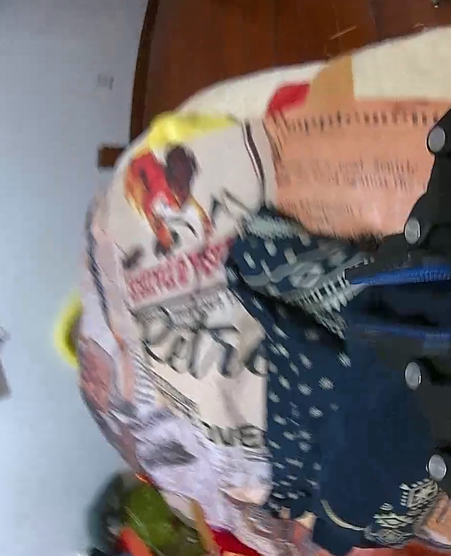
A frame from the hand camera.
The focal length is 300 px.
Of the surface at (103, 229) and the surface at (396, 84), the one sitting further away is the surface at (103, 229).
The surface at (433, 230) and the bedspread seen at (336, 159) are 172 mm apart.
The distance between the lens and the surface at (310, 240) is 224 mm.
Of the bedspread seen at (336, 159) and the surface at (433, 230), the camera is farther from the bedspread seen at (336, 159).
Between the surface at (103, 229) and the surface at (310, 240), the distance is 434 mm.
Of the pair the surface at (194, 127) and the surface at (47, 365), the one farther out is the surface at (47, 365).
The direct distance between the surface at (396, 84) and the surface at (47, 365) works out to 1546 mm.
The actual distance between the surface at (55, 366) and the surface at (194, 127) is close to 1326 mm.
